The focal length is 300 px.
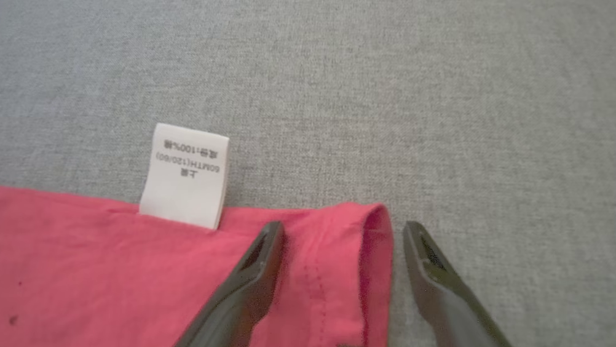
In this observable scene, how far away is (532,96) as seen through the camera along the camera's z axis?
13.7 cm

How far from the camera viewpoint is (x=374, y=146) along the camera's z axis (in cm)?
13.1

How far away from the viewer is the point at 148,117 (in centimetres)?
15.0

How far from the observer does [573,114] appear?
0.13 metres

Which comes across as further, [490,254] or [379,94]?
[379,94]

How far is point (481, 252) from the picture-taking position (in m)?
0.10

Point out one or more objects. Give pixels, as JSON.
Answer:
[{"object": "white care label", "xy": [186, 175]}, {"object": "garment", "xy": [68, 267]}]

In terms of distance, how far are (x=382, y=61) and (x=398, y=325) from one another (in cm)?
12.4

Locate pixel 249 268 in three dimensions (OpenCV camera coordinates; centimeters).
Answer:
(-1.7, 2.8, 9.0)

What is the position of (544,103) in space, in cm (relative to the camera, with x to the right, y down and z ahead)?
(11.1, -3.4, 13.4)

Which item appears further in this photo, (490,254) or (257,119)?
(257,119)

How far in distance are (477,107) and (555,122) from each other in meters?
0.04

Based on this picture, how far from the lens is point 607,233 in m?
0.10

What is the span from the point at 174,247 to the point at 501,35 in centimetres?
18.9

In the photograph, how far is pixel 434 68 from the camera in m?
0.15

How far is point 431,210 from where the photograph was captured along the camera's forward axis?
113 millimetres

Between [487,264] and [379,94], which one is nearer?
[487,264]
